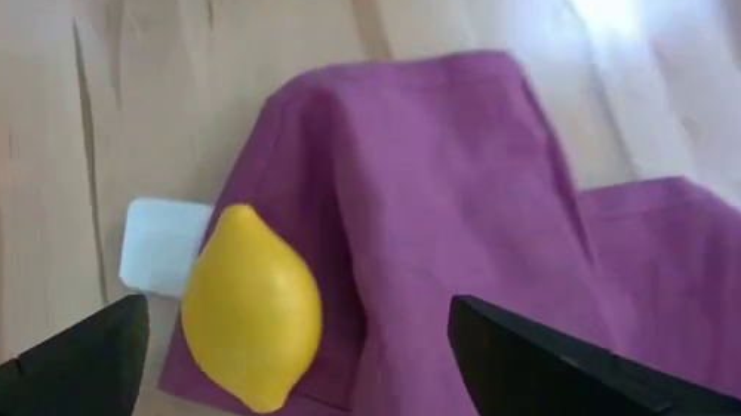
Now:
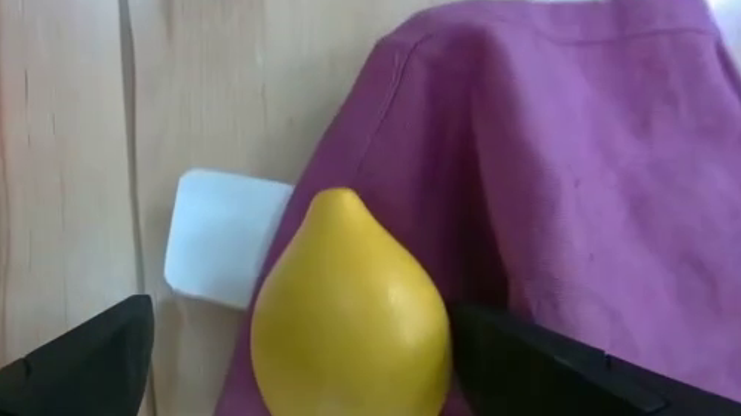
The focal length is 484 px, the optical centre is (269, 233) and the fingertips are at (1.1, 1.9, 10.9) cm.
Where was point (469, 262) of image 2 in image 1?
[336, 253]
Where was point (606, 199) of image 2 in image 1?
[440, 202]
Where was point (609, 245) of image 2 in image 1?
[441, 234]
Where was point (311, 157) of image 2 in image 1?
[226, 184]
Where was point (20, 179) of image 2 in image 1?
[8, 213]
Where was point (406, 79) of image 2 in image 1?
[285, 126]
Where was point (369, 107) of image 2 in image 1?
[262, 146]
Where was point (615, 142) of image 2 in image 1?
[451, 160]
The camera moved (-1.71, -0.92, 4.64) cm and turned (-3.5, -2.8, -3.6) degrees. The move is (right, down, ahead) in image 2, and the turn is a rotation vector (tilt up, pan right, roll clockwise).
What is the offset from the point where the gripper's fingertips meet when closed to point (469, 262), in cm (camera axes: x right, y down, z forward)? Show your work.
In image 1: (336, 253)
Lens distortion: small
Without the rotation = (336, 253) rotated by (3.5, 2.8, 3.6) degrees = (360, 228)
Disparity in x = 360 - 469 = -109 px
Pixels from centre = 360 - 269 = 91 px
Depth = (focal length * move right - pixels from centre * move ahead) / disparity = (484 * (-1.71) - 91 * 4.64) / (-109) = (-827.64 - 422.24) / (-109) = -1249.88 / (-109) = 11.5 cm
Right of the camera = (x - centre x) * depth / focal length = (469 - 269) * 11.5 / 484 = 4.8 cm
Down from the camera = (y - centre y) * depth / focal length = (262 - 233) * 11.5 / 484 = 0.7 cm
From the fingertips = (right, down, depth) - fingertips = (4.8, 0.7, 11.5) - (1.1, 1.9, 10.9) = (3.7, -1.2, 0.6) cm
Between the fingers? maybe
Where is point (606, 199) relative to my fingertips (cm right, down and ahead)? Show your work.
In image 1: (440, 202)
Lens distortion: small
Without the rotation = (440, 202) rotated by (3.5, 2.8, 3.6) degrees = (471, 183)
Disparity in x = 471 - 606 = -135 px
Pixels from centre = 471 - 269 = 202 px
Depth = (focal length * move right - pixels from centre * move ahead) / disparity = (484 * (-1.71) - 202 * 4.64) / (-135) = (-827.64 - 937.28) / (-135) = -1764.92 / (-135) = 13.1 cm
Right of the camera ≈ 9.3 cm
Down from the camera ≈ -0.9 cm
From the fingertips = (right, down, depth) - fingertips = (9.3, -0.9, 13.1) - (1.1, 1.9, 10.9) = (8.2, -2.8, 2.2) cm
Between the fingers? no
